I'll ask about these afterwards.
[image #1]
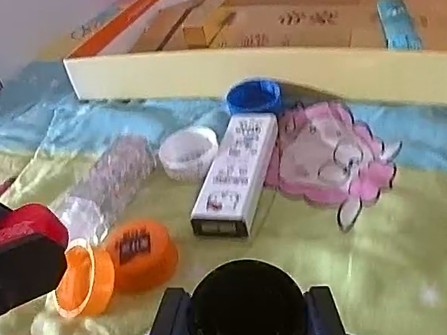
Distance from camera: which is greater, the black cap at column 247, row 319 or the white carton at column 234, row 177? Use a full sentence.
Measured from the camera, the farther of the black cap at column 247, row 319 and the white carton at column 234, row 177 is the white carton.
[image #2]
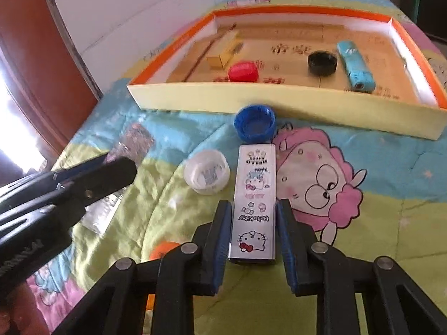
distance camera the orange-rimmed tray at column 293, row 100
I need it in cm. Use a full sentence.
The distance between the lens and the orange-rimmed tray at column 293, row 100 is 15.5cm.
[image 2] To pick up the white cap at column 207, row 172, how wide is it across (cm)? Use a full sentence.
The white cap at column 207, row 172 has a width of 3.1cm.
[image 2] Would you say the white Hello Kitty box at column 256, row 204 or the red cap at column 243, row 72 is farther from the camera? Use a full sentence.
Between the white Hello Kitty box at column 256, row 204 and the red cap at column 243, row 72, the object deeper in the scene is the red cap.
